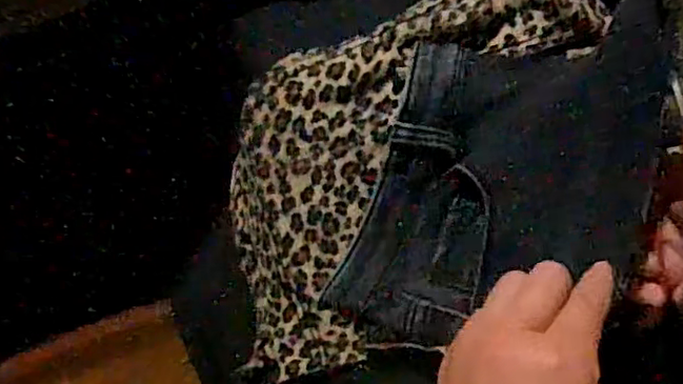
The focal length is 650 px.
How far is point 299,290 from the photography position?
427mm

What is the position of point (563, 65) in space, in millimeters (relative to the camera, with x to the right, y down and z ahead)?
(135, -77, 391)

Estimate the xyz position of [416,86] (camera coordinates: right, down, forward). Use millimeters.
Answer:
(47, -66, 406)

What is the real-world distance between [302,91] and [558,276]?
0.687 ft

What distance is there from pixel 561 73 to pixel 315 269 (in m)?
0.197

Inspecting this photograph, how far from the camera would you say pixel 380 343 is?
0.408m

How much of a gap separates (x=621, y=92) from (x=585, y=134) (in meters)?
0.031

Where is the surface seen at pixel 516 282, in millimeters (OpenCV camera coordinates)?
(84, 44, 307)

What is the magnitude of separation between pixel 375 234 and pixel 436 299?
2.26 inches

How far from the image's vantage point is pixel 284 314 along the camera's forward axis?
0.436 m

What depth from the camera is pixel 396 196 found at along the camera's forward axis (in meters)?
0.412

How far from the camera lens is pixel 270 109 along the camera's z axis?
0.436 m

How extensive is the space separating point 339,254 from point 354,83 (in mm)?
113

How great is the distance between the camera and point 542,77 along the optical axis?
394 mm

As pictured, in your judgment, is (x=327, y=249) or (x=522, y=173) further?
(x=327, y=249)

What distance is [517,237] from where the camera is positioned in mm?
373

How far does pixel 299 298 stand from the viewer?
42.8 cm

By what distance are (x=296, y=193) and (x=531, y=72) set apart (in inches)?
6.60

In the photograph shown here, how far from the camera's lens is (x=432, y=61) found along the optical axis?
1.342ft

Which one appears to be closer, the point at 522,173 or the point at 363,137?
the point at 522,173
